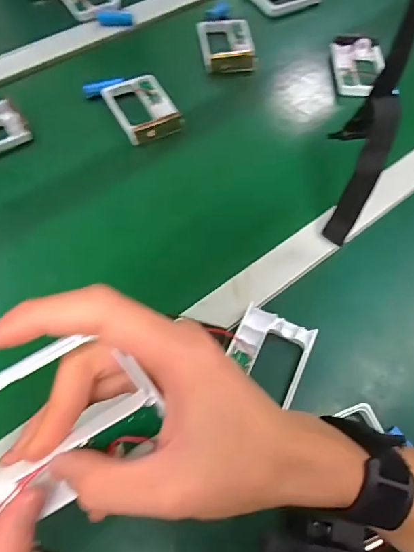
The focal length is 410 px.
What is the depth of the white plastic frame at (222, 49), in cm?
56.7
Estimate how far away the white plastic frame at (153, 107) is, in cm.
50.0
